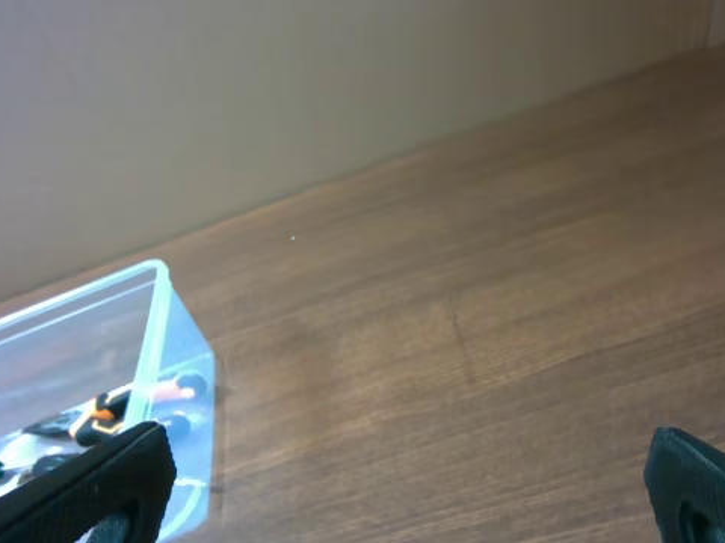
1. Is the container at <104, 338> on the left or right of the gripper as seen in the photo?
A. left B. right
A
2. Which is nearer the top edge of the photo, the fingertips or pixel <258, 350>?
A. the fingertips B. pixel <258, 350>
B
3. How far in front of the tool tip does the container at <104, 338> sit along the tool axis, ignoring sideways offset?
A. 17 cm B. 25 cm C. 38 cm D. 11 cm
B
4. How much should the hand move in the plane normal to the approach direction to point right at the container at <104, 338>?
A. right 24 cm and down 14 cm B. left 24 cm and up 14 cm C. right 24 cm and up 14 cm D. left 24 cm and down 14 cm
D
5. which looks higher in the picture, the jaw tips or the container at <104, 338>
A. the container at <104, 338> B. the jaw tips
A
